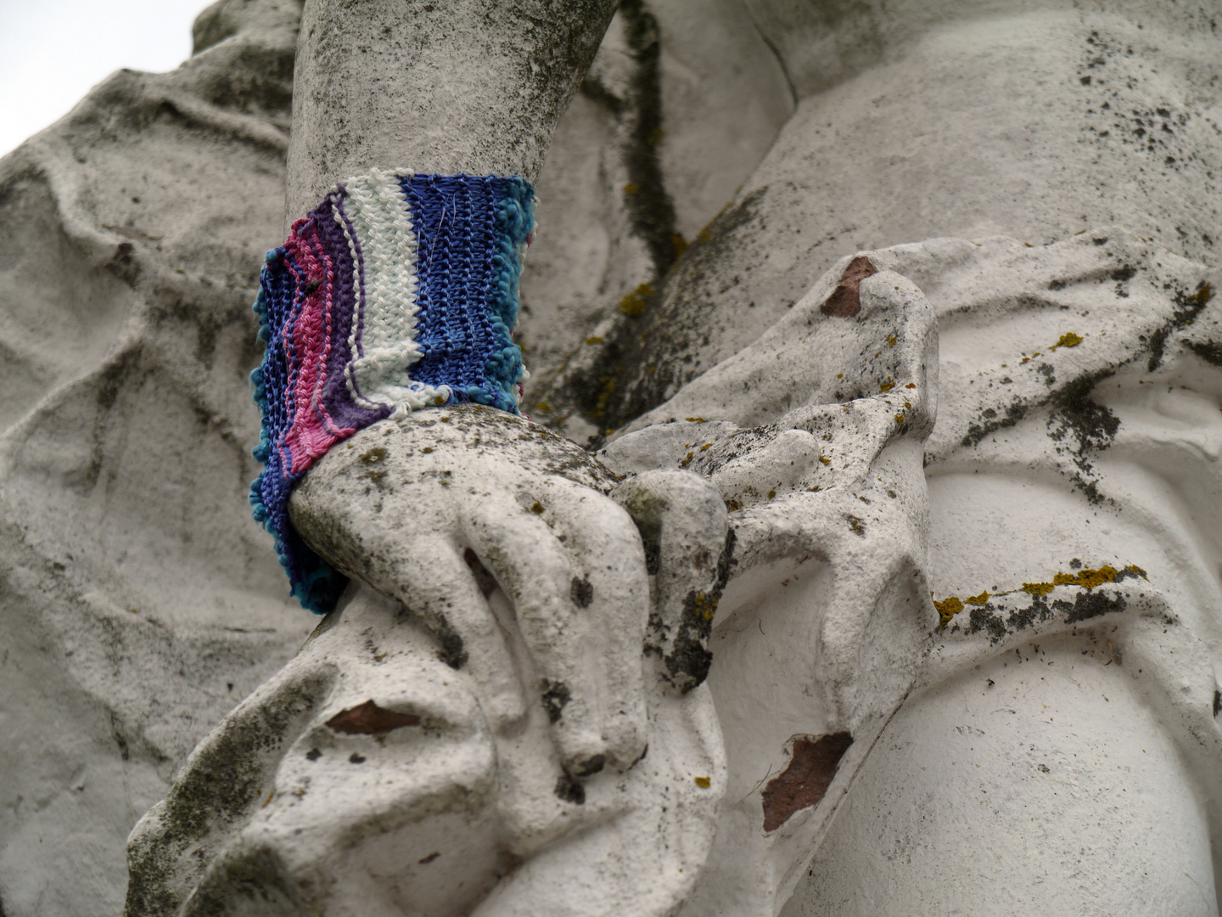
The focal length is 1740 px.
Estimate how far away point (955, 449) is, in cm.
84.5
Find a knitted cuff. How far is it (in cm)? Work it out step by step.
Location: (383, 328)
Edges: (261, 522), (474, 177)
Apparent size = √((474 − 261)² + (522 − 177)²) = 405 px
Real size ≈ 18.1 cm
Depth = focal length × real size / apparent size = 1740 × 18.1 / 405 = 77.8 cm
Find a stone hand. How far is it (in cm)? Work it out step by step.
Location: (499, 564)
Edges: (363, 432), (646, 718)
Apparent size = √((646 − 363)² + (718 − 432)²) = 402 px
Real size ≈ 15.5 cm
Depth = focal length × real size / apparent size = 1740 × 15.5 / 402 = 67.1 cm
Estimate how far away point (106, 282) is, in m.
1.027
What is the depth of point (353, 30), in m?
0.863
